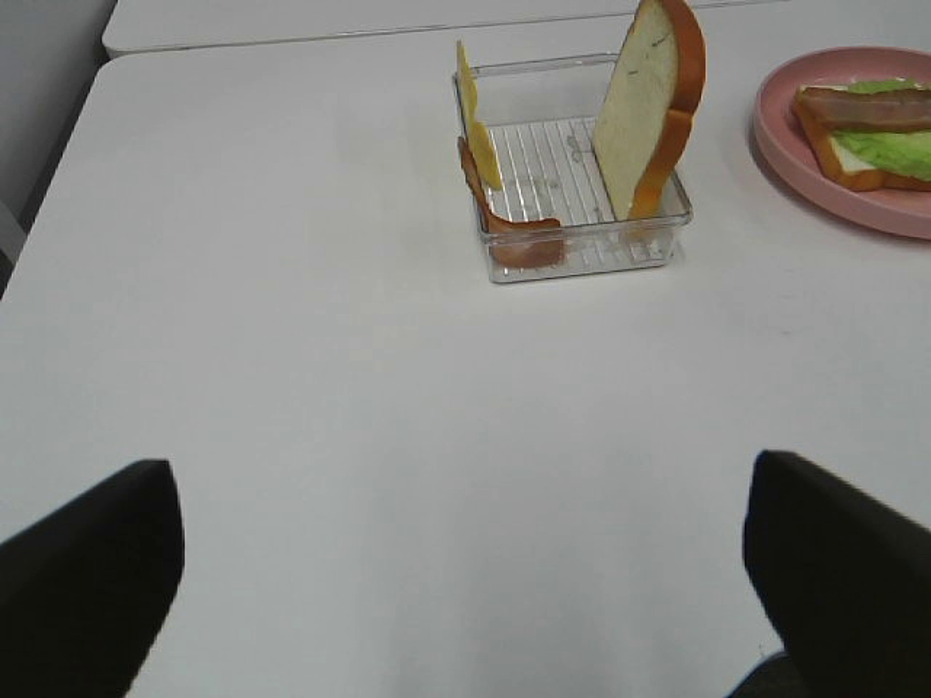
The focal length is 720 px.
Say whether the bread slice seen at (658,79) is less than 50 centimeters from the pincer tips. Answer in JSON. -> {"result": true}
